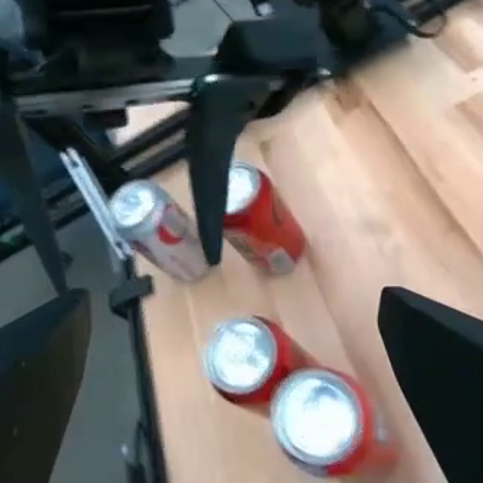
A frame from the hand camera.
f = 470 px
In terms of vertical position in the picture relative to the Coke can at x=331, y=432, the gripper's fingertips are further up.
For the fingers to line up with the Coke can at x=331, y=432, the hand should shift 6.9 centimetres right.
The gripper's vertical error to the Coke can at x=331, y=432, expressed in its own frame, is 15.7 centimetres down.
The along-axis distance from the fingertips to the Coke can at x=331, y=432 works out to 12.0 centimetres.
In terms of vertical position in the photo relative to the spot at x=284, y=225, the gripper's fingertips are further down.
